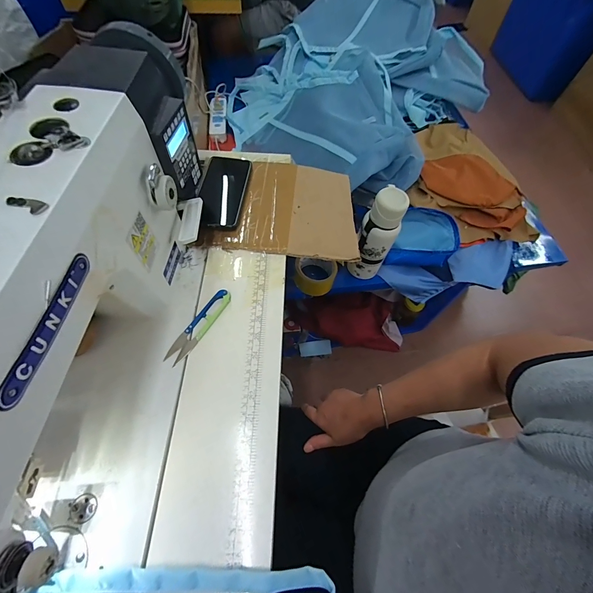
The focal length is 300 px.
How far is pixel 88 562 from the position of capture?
28.2 cm

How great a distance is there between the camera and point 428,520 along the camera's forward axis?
223mm

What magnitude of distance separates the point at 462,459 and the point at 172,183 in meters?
0.408

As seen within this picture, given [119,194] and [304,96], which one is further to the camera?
[304,96]

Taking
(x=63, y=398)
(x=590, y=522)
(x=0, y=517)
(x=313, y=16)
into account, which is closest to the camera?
(x=590, y=522)

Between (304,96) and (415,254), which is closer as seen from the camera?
(415,254)

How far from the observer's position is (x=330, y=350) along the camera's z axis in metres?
1.138

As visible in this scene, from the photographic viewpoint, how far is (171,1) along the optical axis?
797 mm

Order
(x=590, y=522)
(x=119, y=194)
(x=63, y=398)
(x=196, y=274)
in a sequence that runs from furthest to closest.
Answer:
1. (x=196, y=274)
2. (x=63, y=398)
3. (x=119, y=194)
4. (x=590, y=522)

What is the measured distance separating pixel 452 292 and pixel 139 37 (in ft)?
3.421

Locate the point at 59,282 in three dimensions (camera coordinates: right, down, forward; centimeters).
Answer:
(-17.3, -1.0, 21.7)

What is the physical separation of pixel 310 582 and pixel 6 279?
363mm

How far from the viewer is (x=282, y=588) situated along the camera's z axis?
11.06 inches

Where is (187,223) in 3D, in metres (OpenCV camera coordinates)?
(-0.148, -0.099, 0.403)

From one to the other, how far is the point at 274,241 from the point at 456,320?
112.3 centimetres

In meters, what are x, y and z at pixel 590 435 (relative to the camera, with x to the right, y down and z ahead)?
(0.170, 0.081, 0.172)

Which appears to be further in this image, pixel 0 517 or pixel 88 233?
pixel 88 233

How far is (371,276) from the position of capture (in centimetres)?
71.2

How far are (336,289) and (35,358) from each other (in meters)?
0.613

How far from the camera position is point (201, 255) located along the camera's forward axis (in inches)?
18.20

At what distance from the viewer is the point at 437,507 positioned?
0.731 ft

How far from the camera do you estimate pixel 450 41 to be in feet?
3.637

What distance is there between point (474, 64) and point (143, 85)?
124.5 cm
